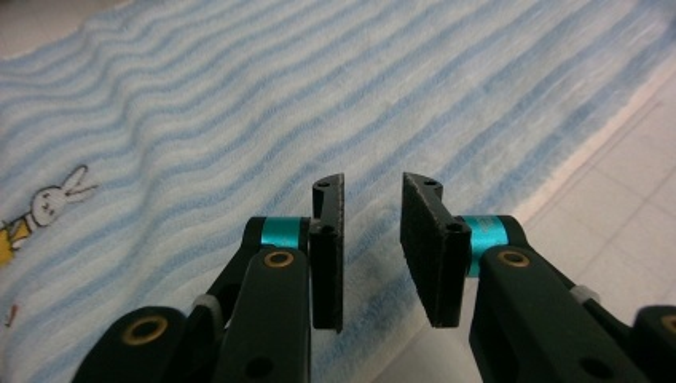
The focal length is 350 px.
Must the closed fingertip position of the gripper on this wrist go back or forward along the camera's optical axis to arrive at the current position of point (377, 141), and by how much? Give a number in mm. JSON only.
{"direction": "forward", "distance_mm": 32}

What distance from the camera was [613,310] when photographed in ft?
0.343

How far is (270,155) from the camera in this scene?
14.7cm

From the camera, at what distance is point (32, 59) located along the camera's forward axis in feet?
0.675

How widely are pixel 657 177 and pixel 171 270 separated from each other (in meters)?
0.180

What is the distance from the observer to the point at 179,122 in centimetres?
16.4

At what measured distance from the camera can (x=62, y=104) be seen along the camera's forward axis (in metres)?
0.181

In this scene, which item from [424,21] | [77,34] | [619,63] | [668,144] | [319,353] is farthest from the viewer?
[77,34]

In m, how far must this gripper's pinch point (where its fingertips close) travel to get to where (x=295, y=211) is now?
0.032

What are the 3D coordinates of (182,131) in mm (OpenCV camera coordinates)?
(-72, -28, 161)

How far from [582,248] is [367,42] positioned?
0.437 ft

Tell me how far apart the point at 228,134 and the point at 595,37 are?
0.588 ft

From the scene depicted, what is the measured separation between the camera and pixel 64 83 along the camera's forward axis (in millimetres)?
191

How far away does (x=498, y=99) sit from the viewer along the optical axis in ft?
0.493

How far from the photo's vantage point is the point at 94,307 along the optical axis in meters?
0.123

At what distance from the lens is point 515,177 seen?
5.07 inches

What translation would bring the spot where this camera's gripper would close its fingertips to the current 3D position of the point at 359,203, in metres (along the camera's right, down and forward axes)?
(-0.001, -0.002, 0.018)

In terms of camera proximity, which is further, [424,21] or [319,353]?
[424,21]

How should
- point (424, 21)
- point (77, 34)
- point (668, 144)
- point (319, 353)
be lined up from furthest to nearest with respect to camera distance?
point (77, 34) → point (424, 21) → point (668, 144) → point (319, 353)

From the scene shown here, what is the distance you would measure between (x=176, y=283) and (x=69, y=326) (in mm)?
39

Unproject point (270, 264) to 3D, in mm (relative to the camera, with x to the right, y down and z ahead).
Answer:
(-13, 14, 68)

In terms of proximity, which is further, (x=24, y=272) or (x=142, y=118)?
(x=142, y=118)

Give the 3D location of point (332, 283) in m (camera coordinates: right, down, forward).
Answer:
(-0.001, 0.020, 0.077)

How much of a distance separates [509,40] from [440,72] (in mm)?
41

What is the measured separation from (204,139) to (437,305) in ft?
0.411

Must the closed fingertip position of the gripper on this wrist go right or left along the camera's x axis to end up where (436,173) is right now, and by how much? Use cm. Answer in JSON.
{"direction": "right", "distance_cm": 2.9}

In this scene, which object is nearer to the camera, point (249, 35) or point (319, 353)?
point (319, 353)
